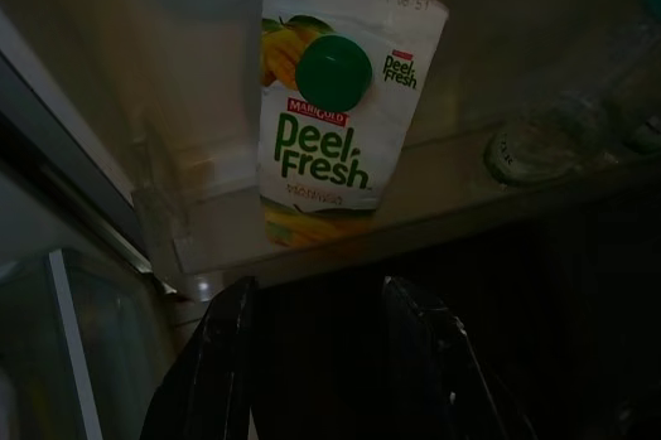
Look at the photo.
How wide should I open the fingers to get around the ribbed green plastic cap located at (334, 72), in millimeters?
25 mm
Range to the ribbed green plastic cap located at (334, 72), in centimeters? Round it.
18 cm
